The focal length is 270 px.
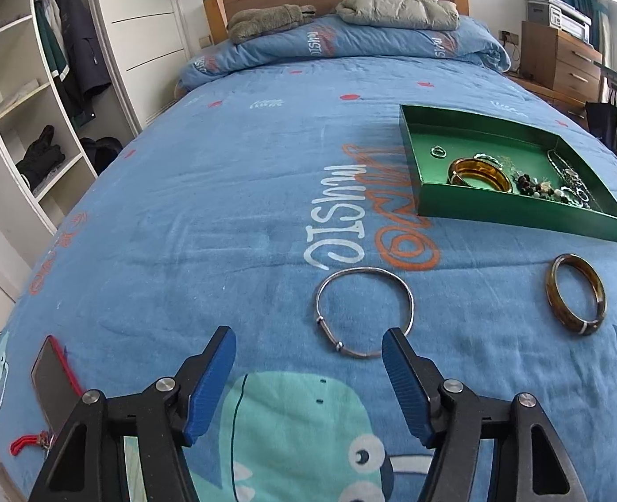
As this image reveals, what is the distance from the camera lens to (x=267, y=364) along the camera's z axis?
168mm

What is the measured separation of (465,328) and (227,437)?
17.4 centimetres

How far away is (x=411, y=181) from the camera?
0.26 m

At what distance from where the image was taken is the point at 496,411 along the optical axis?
5.4cm

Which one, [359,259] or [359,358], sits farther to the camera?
[359,259]

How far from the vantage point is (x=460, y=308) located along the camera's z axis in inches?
6.64

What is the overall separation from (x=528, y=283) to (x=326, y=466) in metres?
0.20

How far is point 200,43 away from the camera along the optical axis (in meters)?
1.33

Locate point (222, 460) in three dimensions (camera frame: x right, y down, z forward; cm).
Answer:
(-5.5, 13.2, 12.9)

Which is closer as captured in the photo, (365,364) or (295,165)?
(365,364)

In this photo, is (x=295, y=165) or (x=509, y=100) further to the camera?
(x=509, y=100)

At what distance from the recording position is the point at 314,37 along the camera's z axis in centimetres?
90.0

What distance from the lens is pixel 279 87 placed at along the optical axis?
0.64 metres

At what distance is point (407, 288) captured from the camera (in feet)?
0.61

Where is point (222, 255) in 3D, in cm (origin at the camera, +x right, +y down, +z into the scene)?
(-7.7, 0.4, 23.8)

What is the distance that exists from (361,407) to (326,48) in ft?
4.02

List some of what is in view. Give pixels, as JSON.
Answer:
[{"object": "red-cased phone", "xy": [52, 384]}, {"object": "thin silver bangle", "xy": [409, 300]}]

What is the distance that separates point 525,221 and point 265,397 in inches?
10.59
